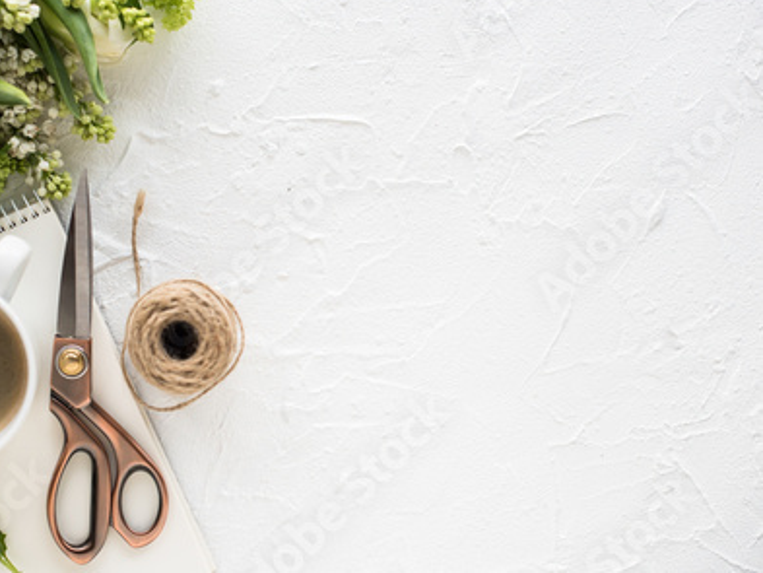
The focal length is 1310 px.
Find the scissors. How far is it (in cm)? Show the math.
Pixel: (84, 410)
Edge pixels: (84, 173), (96, 554)
Apparent span = √((96 - 84)² + (554 - 173)²) = 381 px
Real span ≈ 21.3 cm
Distance from the camera = focal length · real span / apparent span = 1310 · 21.3 / 381 = 73.2 cm
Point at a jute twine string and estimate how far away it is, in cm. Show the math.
Pixel: (171, 319)
Edge pixels: (140, 191), (199, 397)
Apparent span = √((199 - 140)² + (397 - 191)²) = 214 px
Real span ≈ 11.9 cm
Distance from the camera = focal length · real span / apparent span = 1310 · 11.9 / 214 = 72.8 cm
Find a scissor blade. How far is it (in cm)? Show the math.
Pixel: (78, 270)
Edge pixels: (72, 337), (84, 171)
Apparent span = √((84 - 72)² + (337 - 171)²) = 166 px
Real span ≈ 9.2 cm
Distance from the camera = focal length · real span / apparent span = 1310 · 9.2 / 166 = 72.6 cm
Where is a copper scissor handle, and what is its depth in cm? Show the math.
Pixel: (105, 478)
Edge pixels: (86, 404), (129, 544)
Apparent span = √((129 - 86)² + (544 - 404)²) = 146 px
Real span ≈ 8.3 cm
Distance from the camera = focal length · real span / apparent span = 1310 · 8.3 / 146 = 74.5 cm
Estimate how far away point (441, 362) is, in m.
0.773
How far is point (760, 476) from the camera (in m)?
0.795
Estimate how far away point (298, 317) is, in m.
0.766
